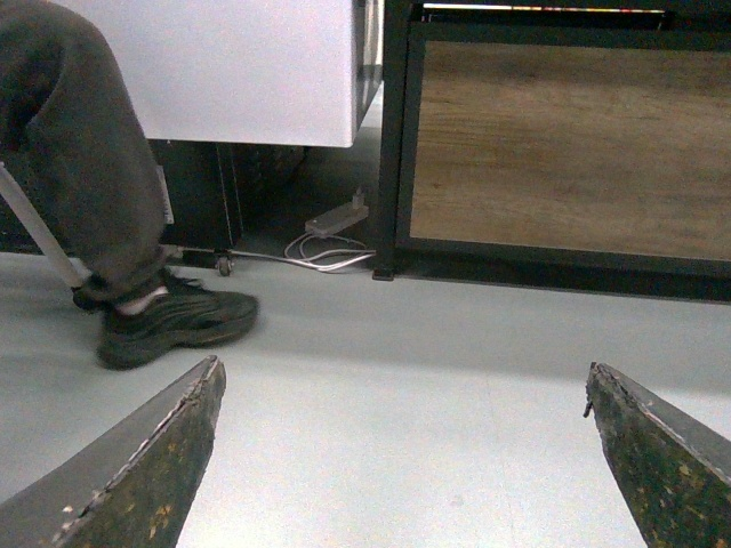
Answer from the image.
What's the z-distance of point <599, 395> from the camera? ~9.6 cm.
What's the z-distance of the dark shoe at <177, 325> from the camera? ~85.6 cm.
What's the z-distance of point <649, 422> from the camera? ~8.0 cm.
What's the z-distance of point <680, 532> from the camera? ~7.4 cm.
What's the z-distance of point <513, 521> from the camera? ~59.6 cm.
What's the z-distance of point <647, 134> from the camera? ~81.8 cm.
